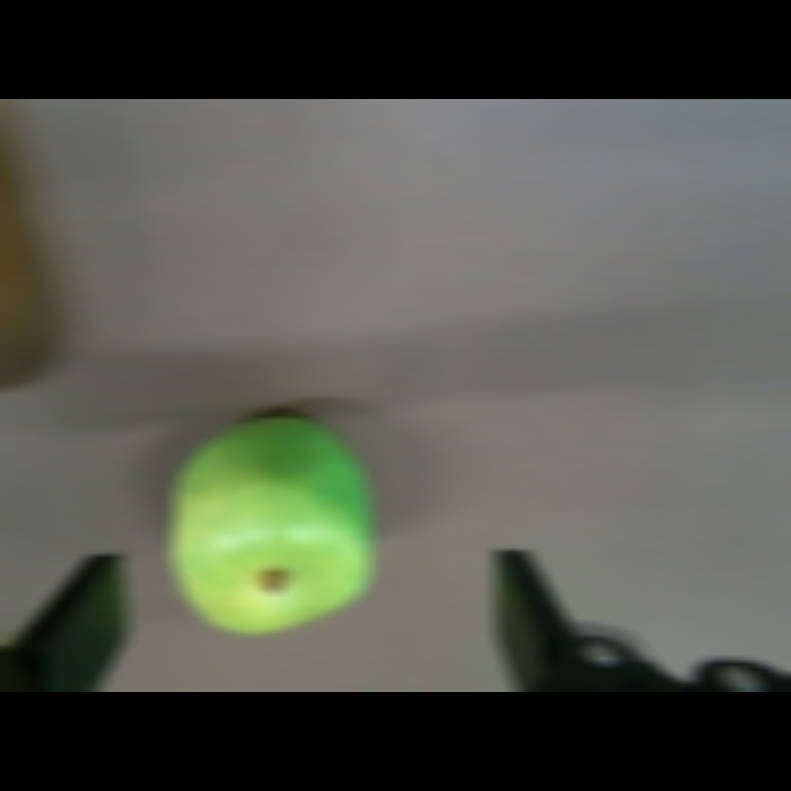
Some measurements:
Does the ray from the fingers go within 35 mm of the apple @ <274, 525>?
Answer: Yes.
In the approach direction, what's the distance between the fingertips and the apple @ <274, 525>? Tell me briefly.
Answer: Around 52 mm to go.
